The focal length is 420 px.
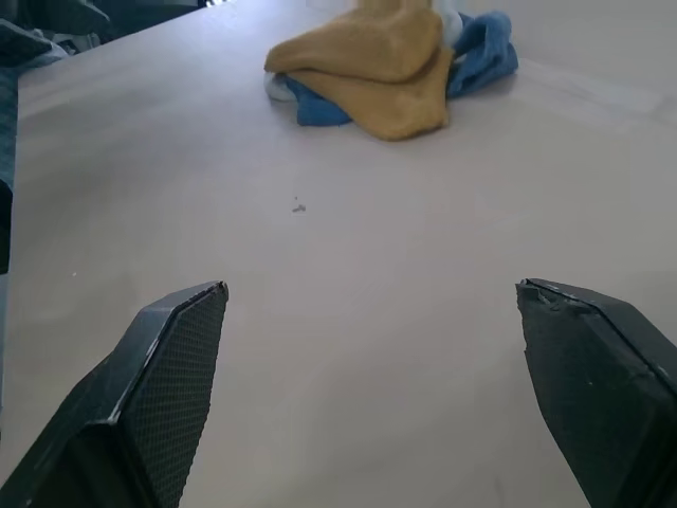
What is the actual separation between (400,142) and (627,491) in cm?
25.6

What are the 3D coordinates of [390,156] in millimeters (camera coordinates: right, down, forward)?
(40, -66, 280)

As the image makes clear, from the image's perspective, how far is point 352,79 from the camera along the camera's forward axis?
324mm

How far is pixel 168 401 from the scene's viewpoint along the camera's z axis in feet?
0.220

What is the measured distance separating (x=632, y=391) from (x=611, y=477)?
15 millimetres

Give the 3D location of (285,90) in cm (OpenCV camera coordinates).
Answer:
(-4.1, -14.2, 36.1)

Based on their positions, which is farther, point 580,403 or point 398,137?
point 398,137

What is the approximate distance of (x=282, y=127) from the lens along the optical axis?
1.133 feet

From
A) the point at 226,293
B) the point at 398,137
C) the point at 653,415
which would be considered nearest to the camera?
the point at 653,415

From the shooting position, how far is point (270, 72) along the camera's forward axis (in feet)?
1.238

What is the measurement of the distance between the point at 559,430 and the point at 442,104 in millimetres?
252

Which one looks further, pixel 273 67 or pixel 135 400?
pixel 273 67

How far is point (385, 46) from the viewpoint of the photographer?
31.1 cm

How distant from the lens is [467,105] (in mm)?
305

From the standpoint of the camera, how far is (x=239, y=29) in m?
0.568

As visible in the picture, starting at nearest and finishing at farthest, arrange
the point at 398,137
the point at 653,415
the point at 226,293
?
the point at 653,415
the point at 226,293
the point at 398,137

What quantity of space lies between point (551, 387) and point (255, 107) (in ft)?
1.174

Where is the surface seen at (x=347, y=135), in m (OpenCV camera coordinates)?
(0.012, -0.088, 0.313)

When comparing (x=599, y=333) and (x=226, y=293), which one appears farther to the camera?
(x=226, y=293)

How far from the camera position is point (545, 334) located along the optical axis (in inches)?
3.37

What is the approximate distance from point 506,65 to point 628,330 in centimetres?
27.8

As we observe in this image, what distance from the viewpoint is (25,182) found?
0.382m

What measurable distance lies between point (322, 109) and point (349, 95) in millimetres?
23
